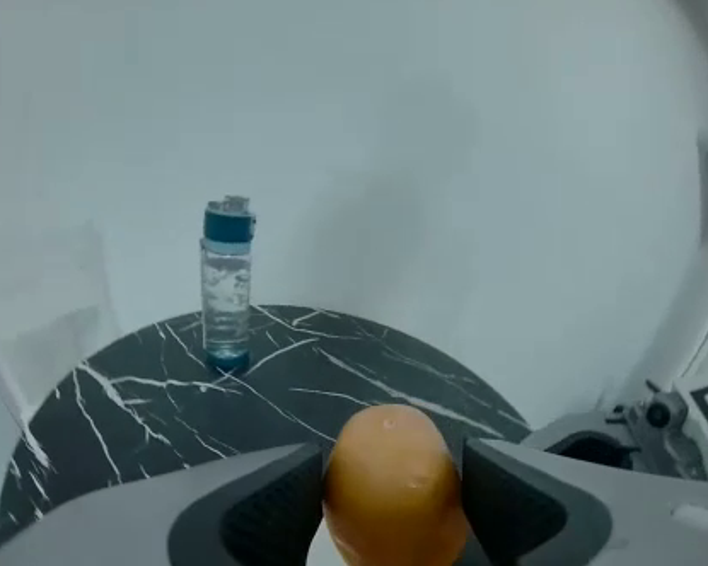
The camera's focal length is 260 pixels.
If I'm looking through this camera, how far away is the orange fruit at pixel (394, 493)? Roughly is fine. 0.08m
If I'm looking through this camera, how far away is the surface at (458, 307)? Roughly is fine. 0.67m
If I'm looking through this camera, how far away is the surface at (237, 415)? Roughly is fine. 0.32m
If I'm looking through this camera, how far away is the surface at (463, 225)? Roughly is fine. 0.63m
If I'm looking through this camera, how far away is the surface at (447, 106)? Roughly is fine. 0.57m
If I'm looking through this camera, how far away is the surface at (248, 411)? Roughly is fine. 0.33m
